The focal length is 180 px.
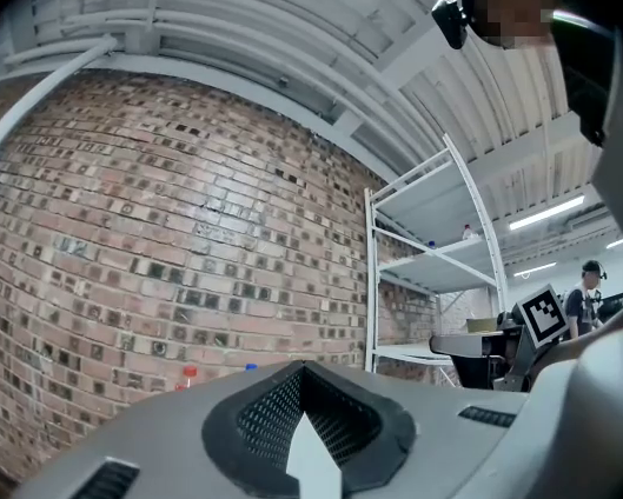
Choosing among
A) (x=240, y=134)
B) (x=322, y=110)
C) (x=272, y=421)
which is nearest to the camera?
(x=272, y=421)

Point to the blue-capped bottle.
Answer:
(250,367)

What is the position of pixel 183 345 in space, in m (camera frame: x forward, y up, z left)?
(0.438, -0.298, 0.407)

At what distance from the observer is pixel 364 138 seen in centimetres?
174.4

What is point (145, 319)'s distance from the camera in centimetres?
40.1

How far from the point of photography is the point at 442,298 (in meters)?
1.388

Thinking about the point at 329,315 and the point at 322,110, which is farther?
the point at 322,110

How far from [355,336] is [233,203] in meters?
0.830

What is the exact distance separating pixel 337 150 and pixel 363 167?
26.5cm

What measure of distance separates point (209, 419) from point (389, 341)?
1.140 m

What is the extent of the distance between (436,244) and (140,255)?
198.8cm

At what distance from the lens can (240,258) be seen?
64.0 centimetres

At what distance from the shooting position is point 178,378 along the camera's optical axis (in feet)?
1.281

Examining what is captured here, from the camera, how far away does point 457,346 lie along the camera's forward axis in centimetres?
17.2

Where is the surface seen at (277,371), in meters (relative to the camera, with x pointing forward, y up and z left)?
(0.084, -0.067, 0.019)

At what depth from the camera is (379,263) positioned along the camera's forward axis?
43.01 inches

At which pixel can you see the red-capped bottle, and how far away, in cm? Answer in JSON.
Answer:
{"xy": [189, 376], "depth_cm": 29.8}

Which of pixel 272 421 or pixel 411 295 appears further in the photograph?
pixel 411 295

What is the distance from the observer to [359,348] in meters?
0.799
